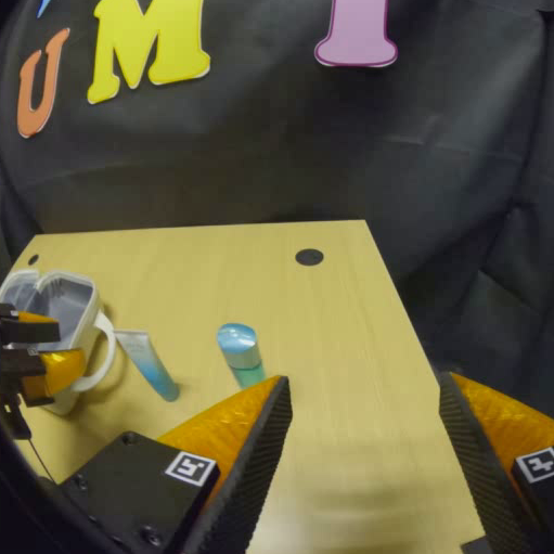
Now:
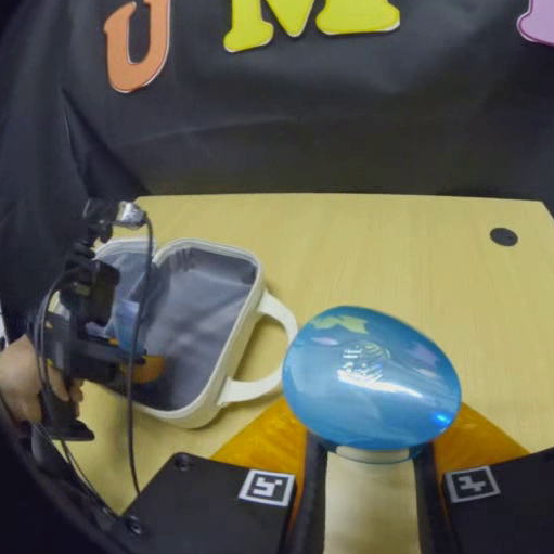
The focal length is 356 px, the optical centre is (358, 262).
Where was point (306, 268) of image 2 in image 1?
[137, 292]
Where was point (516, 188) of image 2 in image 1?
[337, 208]
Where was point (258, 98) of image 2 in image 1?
[102, 143]
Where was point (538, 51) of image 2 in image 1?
[339, 74]
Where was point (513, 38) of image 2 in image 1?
[311, 66]
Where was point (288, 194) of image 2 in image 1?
[133, 229]
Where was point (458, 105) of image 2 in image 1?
[269, 136]
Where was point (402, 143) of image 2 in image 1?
[222, 176]
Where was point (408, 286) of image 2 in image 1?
[212, 308]
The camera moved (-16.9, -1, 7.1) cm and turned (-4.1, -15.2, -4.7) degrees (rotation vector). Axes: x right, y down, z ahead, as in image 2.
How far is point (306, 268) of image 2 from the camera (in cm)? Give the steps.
In image 1: (137, 292)
Lens distortion: too large to triangulate
Estimated depth ≈ 57.5 cm
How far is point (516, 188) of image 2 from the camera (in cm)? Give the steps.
In image 1: (337, 208)
Lens distortion: too large to triangulate
Estimated depth ≈ 73.7 cm
